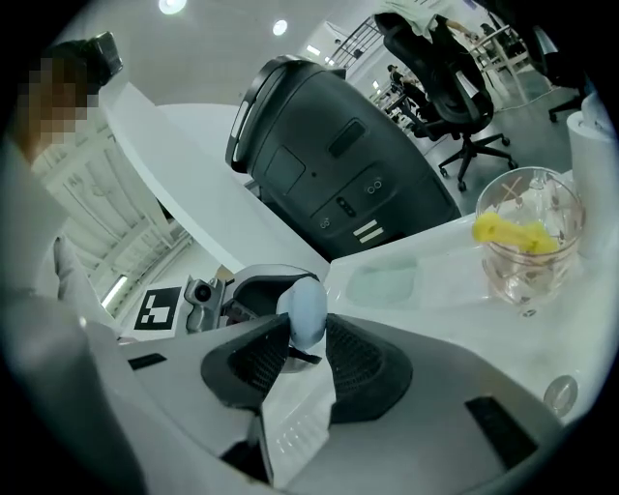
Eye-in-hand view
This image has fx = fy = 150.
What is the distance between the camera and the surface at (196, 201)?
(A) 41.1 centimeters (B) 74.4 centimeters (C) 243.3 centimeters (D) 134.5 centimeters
A
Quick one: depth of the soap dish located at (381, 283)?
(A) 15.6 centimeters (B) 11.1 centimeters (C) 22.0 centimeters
C
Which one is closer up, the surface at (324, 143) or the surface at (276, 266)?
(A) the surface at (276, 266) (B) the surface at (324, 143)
A
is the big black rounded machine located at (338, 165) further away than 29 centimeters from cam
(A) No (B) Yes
B
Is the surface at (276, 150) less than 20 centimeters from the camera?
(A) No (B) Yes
A
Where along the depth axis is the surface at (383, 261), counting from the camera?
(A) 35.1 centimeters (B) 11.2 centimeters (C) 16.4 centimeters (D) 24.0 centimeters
D
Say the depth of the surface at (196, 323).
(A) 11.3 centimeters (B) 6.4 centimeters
A
